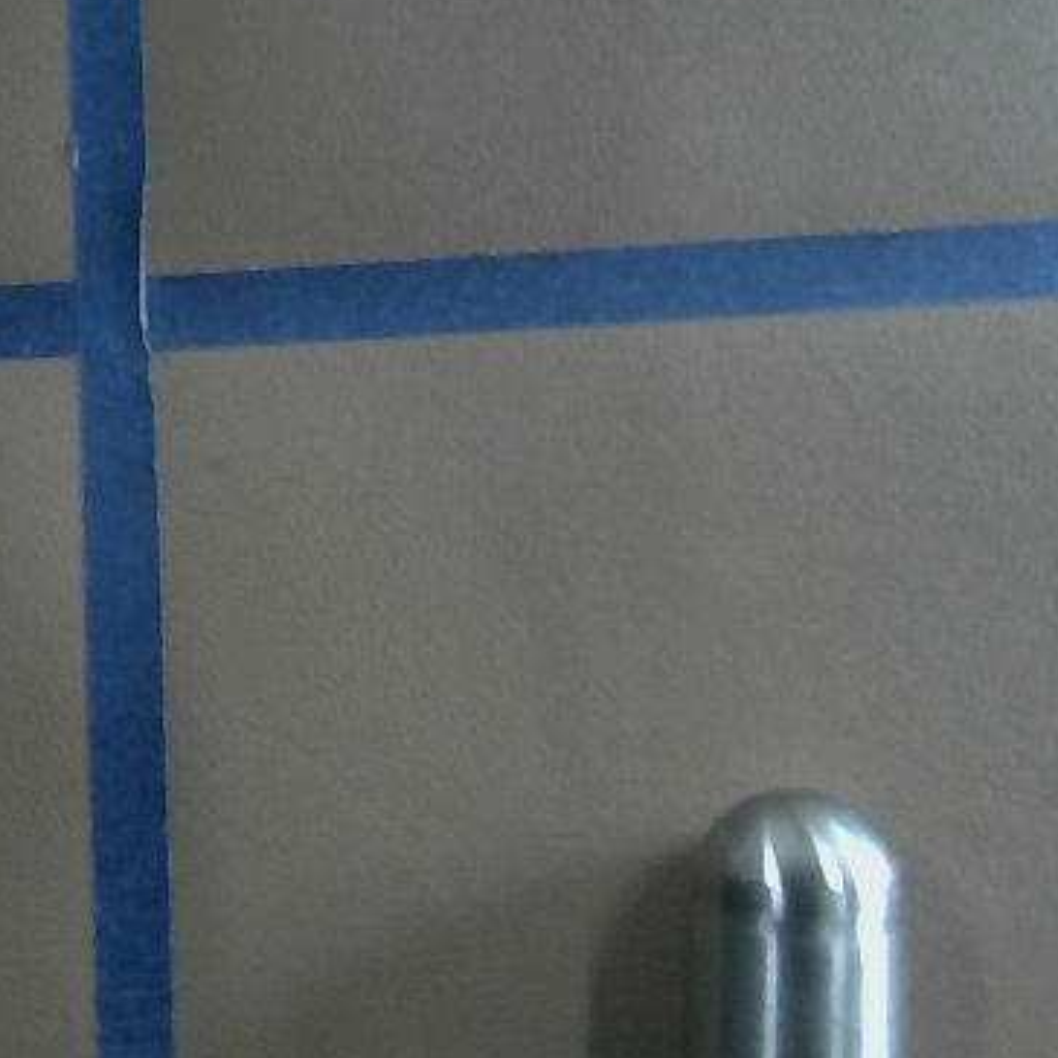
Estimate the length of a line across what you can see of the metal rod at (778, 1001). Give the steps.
Real span ≈ 2.3 cm
Opposite edges: (693, 1001), (899, 1001)
Span in the image = 899 - 693 = 206 px
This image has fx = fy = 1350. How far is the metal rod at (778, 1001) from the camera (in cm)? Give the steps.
Distance from the camera = focal length × real span / span in the image = 1350 × 2.3 / 206 = 15.1 cm
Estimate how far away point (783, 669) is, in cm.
16.7
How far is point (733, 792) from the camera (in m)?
0.167
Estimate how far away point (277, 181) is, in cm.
17.4
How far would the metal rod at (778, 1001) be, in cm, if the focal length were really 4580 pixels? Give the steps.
Distance from the camera = focal length × real span / span in the image = 4580 × 2.3 / 206 = 51.1 cm
